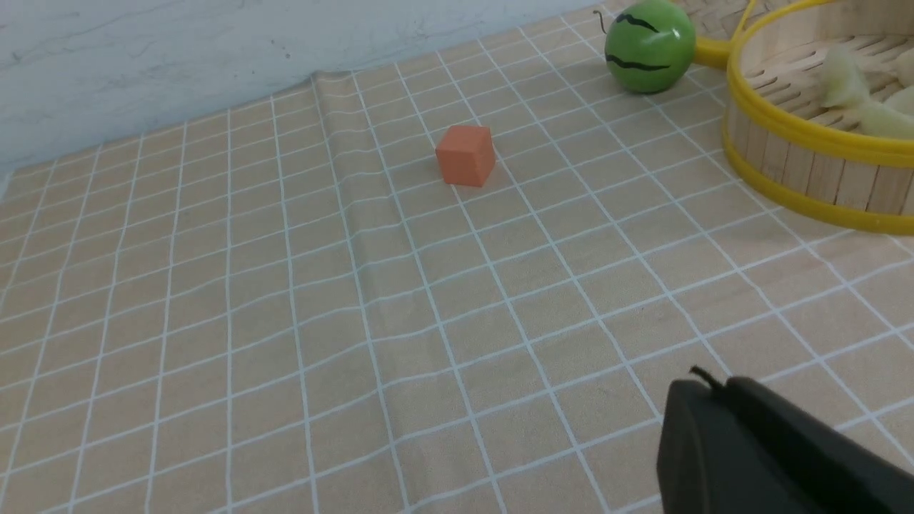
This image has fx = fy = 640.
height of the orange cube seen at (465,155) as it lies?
Its top is 3.4 cm up.
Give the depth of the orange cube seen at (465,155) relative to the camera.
It's 51.0 cm away.
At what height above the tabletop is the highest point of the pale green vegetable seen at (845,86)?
Its top is 4.8 cm up.
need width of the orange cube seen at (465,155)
roughly 4.9 cm
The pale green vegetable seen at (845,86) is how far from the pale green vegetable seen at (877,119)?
Estimated: 4.9 cm.
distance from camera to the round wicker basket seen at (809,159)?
The camera is 40.9 cm from the round wicker basket seen at (809,159).
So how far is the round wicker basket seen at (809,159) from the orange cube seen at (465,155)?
Roughly 23.9 cm.
